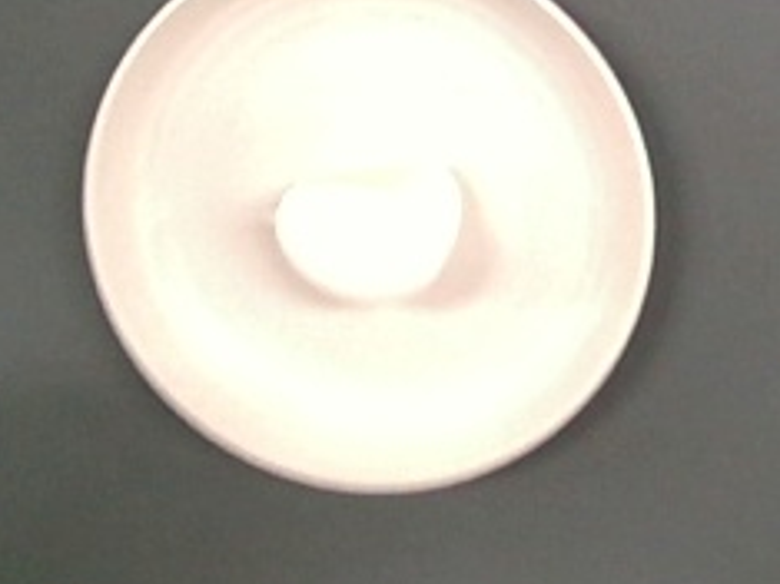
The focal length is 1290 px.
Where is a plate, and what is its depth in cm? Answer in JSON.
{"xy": [220, 340], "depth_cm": 46.0}
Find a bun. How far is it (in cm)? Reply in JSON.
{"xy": [366, 233], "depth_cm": 42.3}
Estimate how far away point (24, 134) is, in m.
0.458
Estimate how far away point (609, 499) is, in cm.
48.0
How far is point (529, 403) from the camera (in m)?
0.452
